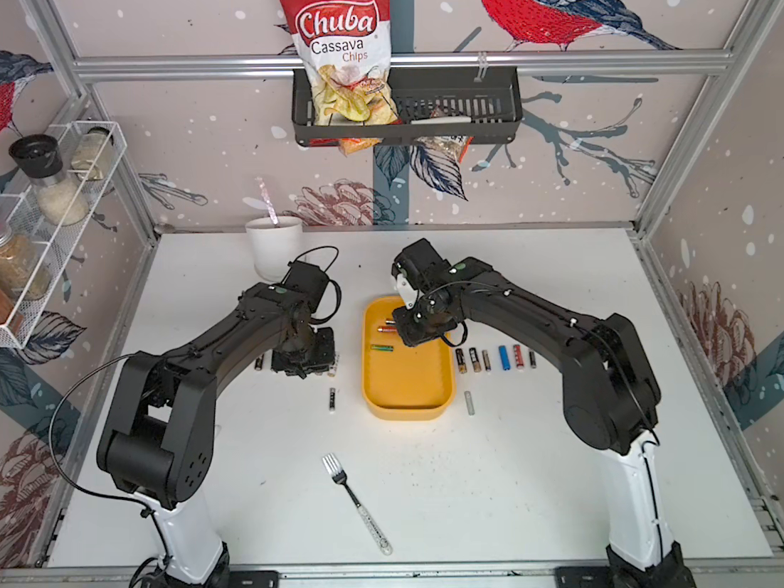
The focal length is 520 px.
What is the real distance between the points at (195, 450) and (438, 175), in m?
0.88
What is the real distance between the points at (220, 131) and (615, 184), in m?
0.91
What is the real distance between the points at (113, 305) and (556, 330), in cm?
96.6
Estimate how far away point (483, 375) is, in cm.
99.0
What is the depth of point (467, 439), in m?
0.91
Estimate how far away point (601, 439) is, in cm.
56.0
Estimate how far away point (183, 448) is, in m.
0.48
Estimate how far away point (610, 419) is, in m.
0.55
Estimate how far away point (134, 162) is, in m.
1.14
